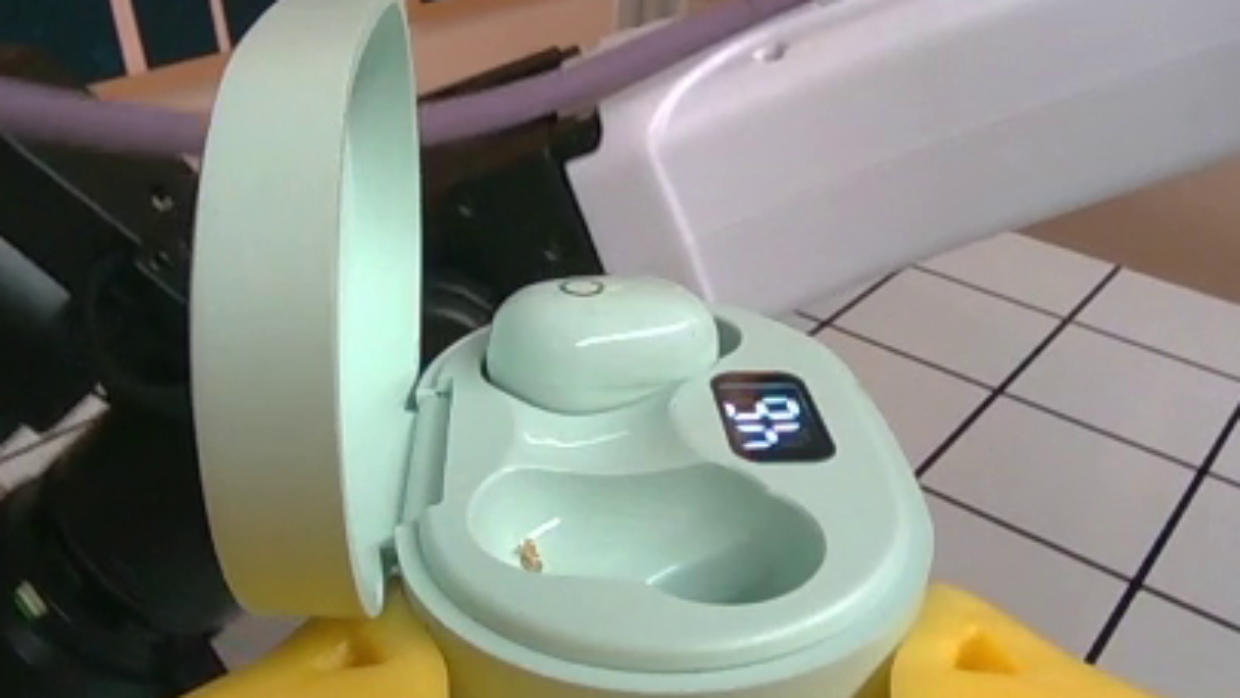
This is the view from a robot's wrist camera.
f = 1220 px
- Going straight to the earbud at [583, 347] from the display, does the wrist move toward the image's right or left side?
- Left
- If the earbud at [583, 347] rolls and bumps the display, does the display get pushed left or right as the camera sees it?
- Right
